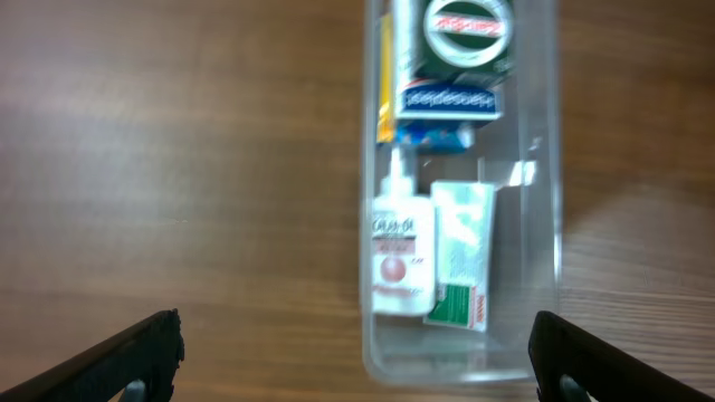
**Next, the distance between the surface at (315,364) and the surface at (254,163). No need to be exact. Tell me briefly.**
I get 18 centimeters.

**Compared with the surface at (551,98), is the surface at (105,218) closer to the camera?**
yes

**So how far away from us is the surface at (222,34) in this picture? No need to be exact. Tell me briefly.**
Close to 33 centimeters.

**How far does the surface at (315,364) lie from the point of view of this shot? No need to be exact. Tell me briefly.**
The camera is 32 centimeters from the surface at (315,364).

